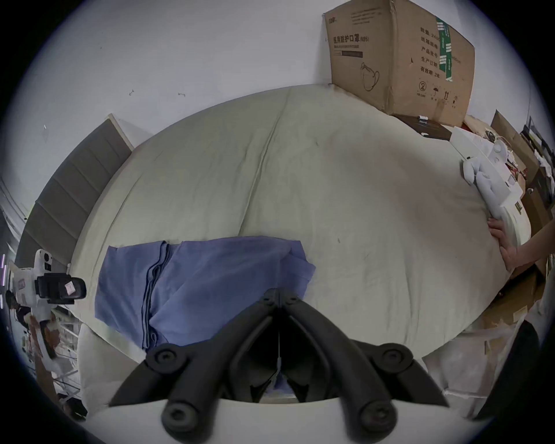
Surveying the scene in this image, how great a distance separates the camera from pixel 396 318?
0.13 meters

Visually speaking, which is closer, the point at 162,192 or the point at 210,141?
the point at 162,192

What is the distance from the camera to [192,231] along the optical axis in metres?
0.25

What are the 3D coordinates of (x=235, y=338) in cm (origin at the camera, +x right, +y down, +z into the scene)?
(-1.7, 4.6, 5.3)

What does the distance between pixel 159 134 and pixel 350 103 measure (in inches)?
42.77

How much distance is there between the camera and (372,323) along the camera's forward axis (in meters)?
0.14

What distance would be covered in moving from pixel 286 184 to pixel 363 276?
18.6cm

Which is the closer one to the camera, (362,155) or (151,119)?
(362,155)

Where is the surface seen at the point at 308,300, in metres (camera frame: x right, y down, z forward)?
(0.034, 0.087, 0.169)

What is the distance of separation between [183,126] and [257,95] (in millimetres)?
438

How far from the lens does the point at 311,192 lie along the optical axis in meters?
0.25

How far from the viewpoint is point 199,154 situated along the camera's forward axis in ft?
1.34

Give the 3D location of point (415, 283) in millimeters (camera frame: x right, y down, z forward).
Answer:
(171, 76, 148)

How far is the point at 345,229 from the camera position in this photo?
0.684 ft

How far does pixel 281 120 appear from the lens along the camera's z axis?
43.8cm

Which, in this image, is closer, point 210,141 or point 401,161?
point 401,161

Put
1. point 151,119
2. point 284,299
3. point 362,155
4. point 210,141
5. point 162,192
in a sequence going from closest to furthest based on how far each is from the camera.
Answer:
1. point 284,299
2. point 362,155
3. point 162,192
4. point 210,141
5. point 151,119

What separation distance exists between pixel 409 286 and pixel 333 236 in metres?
0.12

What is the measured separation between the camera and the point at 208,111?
74.3 cm

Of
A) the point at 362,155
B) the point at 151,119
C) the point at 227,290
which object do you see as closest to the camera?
the point at 227,290

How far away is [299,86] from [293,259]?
1009mm

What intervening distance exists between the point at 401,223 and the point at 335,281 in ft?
0.44

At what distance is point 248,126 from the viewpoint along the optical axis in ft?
1.48
